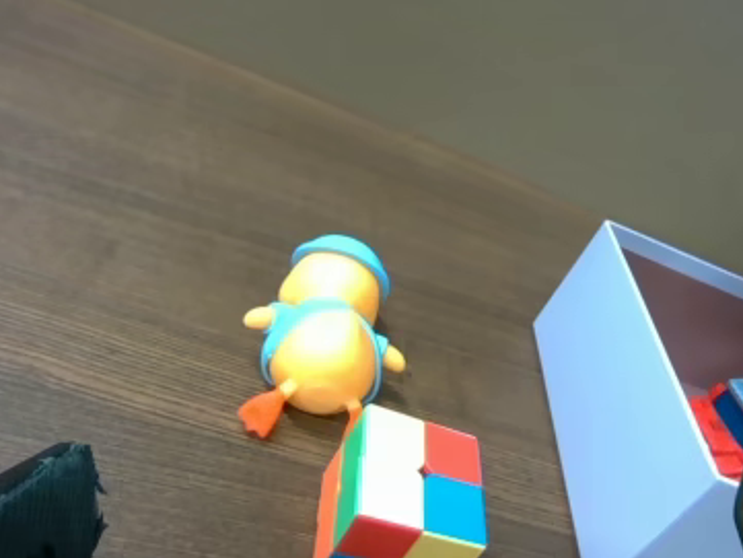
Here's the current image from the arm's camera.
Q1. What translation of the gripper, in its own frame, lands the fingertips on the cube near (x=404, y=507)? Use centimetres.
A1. 0.5 to the left; 11.2 down; 9.6 forward

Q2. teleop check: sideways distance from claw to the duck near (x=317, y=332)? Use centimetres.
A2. 4.5 to the left

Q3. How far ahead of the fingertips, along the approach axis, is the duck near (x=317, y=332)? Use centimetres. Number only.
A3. 17.5

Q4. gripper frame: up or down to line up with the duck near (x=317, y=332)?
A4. down

